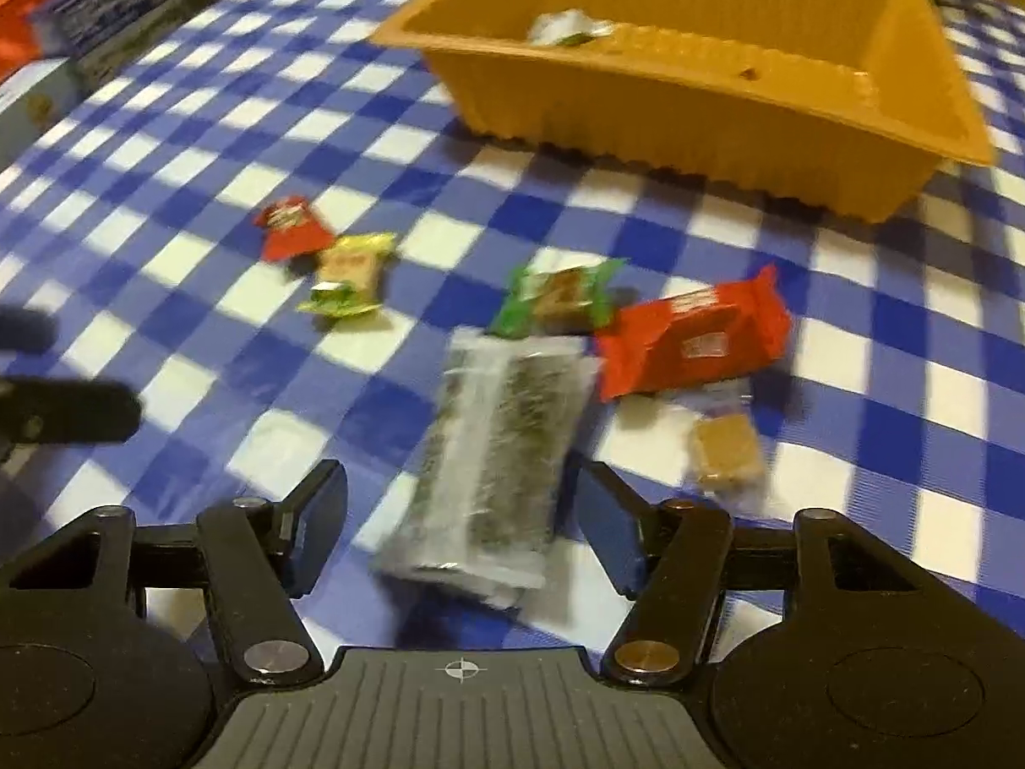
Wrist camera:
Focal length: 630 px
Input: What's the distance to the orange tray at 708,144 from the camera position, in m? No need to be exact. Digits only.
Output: 0.25
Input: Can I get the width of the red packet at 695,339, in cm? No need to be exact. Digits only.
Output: 3
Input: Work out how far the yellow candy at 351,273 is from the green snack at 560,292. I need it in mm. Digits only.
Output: 82
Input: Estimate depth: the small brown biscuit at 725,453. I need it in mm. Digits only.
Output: 175
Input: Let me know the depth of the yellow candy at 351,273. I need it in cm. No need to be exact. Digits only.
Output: 24
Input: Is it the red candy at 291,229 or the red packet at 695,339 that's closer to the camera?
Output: red packet
